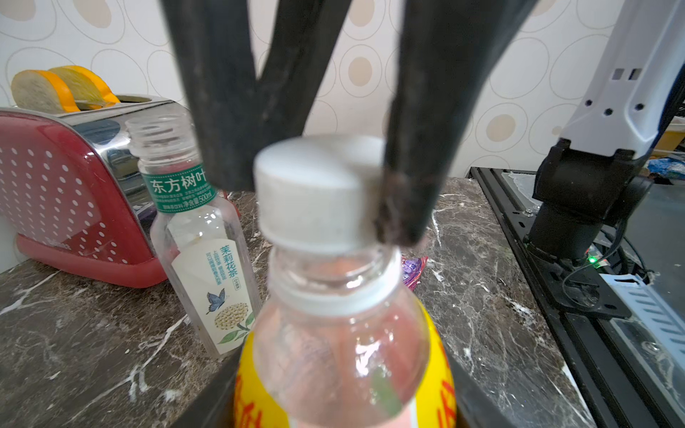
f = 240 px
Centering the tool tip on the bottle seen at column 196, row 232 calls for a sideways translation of four inches left.
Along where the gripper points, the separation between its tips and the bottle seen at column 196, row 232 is three inches.
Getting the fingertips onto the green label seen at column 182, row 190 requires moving four inches left, one inch up and four inches forward.
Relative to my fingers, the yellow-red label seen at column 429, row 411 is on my right.
